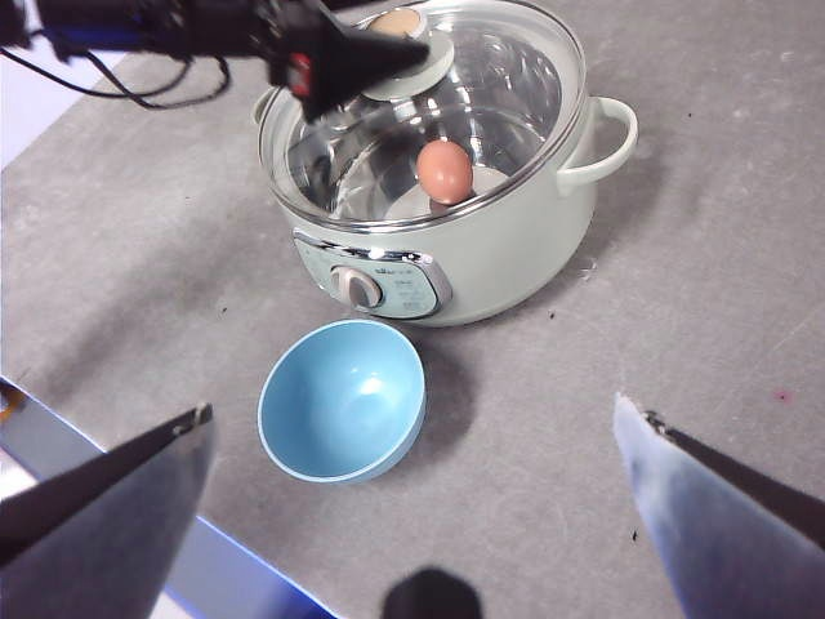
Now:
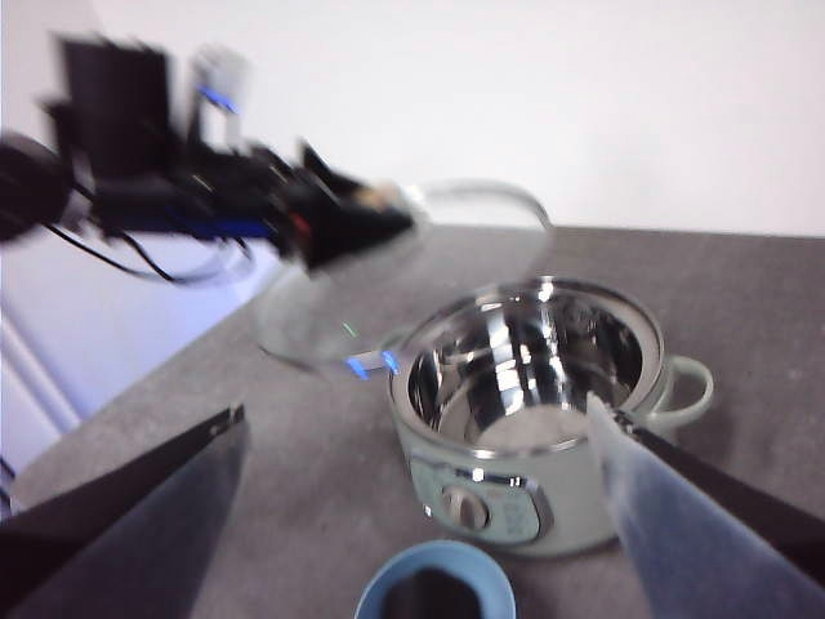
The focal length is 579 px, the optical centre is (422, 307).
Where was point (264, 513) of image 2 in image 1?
[162, 300]
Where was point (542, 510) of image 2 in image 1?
[438, 284]
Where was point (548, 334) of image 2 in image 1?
[459, 78]
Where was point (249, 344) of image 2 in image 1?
[130, 111]
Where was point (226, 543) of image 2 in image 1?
[123, 332]
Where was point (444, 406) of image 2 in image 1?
[341, 178]
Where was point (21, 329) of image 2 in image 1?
out of view
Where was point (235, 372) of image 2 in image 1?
[117, 144]
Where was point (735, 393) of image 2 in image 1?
[670, 140]
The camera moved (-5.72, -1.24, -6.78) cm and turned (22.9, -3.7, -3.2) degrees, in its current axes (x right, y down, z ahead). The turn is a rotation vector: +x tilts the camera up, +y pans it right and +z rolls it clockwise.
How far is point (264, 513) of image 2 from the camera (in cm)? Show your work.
In image 1: (162, 300)
Lens distortion: small
Corrected for the turn = (162, 300) rotated by (-22.9, 3.7, 3.2) degrees = (183, 525)
Shift in x = 183 - 264 = -81 px
Pixels from centre = 183 - 422 = -239 px
Depth = (focal length * move right - pixels from centre * move ahead) / shift = (579 * (-5.72) - (-239) * (-6.78)) / (-81) = (-3311.88 - 1620.42) / (-81) = -4932.3 / (-81) = 60.9 cm
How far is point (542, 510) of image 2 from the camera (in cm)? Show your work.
In image 1: (438, 284)
Lens distortion: small
Corrected for the turn = (438, 284) rotated by (-22.9, 3.7, 3.2) degrees = (473, 527)
Shift in x = 473 - 542 = -69 px
Pixels from centre = 473 - 422 = 51 px
Depth = (focal length * move right - pixels from centre * move ahead) / shift = (579 * (-5.72) - 51 * (-6.78)) / (-69) = (-3311.88 - (-345.78)) / (-69) = -2966.1 / (-69) = 43.0 cm
